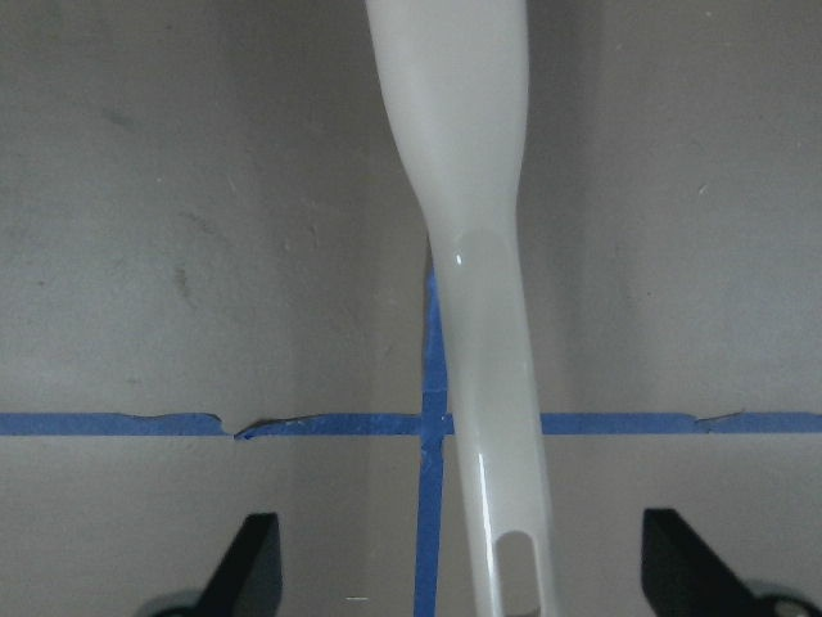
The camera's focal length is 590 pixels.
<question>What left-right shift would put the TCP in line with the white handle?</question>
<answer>left by 0.2 centimeters</answer>
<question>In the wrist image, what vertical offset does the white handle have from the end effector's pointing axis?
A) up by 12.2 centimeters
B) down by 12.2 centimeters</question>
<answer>A) up by 12.2 centimeters</answer>
